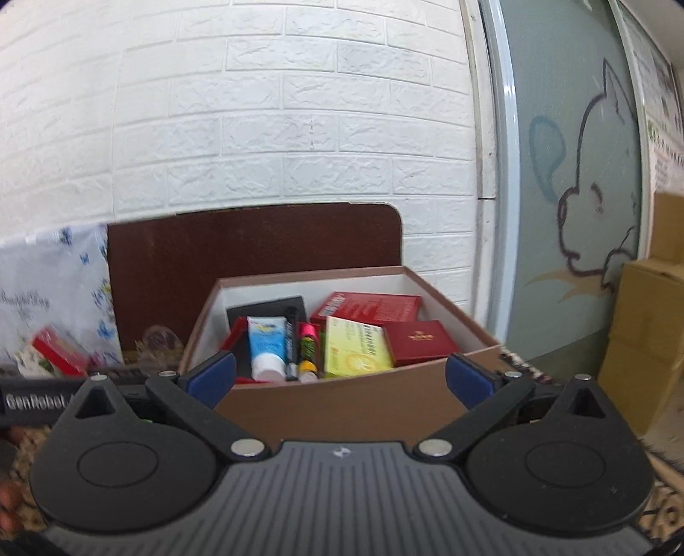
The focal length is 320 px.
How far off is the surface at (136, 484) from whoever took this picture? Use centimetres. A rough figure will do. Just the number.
4
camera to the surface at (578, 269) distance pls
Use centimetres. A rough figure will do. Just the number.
75
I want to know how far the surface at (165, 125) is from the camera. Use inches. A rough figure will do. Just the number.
17
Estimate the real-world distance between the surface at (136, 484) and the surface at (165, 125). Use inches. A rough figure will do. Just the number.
22
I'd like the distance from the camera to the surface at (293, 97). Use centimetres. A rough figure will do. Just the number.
47
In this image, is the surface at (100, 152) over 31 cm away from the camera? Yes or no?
yes
